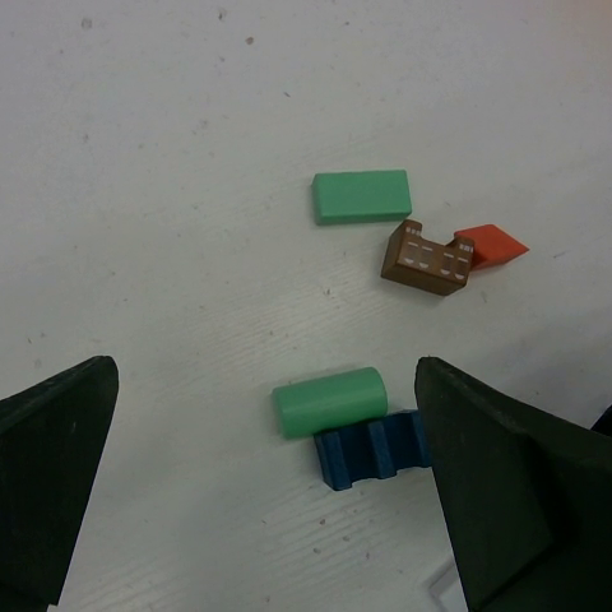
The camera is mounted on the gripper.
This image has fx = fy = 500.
Q: Is the list [the green cylinder at pixel (347,398), the red block at pixel (497,247)] already sorted by image x from smallest to largest, with x growing rightward?
A: yes
Q: Should a planner that only sees the left half of the picture be able to grasp the brown block at pixel (417,262)?
A: no
Q: If a spotlight sweeping sideways lit the blue notched block at pixel (372,449) first and then the red block at pixel (497,247), which way was it moving, right or left?
A: right
Q: The brown block at pixel (417,262) sits toward which compass direction, west or east, if this photo was taken with the camera level and looking north?
A: east
